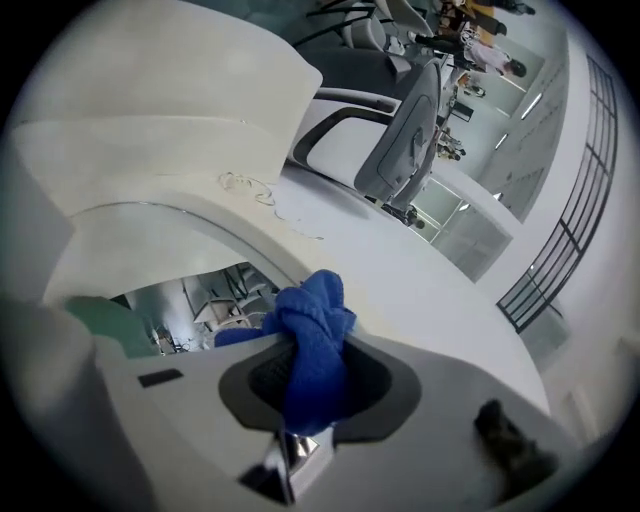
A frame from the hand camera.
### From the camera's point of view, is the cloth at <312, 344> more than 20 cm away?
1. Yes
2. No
2

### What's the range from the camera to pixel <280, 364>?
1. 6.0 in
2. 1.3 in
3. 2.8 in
3

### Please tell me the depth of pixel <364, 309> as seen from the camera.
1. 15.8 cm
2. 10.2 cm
1

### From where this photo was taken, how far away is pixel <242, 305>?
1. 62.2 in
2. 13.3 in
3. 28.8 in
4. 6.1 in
1

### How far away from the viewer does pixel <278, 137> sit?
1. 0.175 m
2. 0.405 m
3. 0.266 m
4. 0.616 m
2

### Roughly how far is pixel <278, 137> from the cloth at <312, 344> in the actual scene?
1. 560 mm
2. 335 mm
1

